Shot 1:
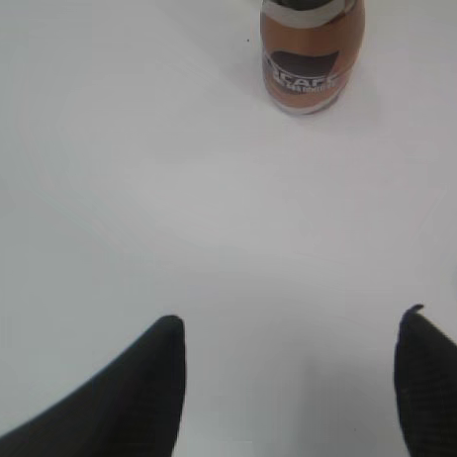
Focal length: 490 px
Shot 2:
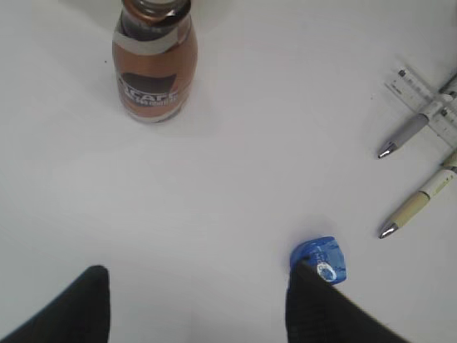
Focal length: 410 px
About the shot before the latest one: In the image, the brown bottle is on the right.
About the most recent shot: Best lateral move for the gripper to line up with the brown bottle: left.
